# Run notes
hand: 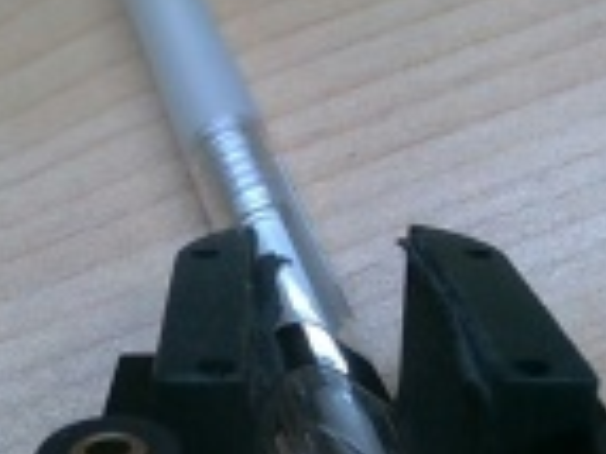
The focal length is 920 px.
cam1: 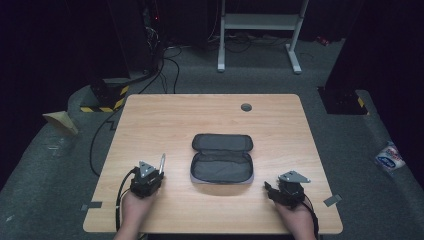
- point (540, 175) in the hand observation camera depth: 0.131 metres
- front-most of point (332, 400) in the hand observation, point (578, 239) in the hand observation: point (332, 400) in the hand observation
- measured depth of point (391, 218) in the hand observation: 0.127 metres
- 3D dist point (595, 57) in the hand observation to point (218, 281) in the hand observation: 0.082 metres
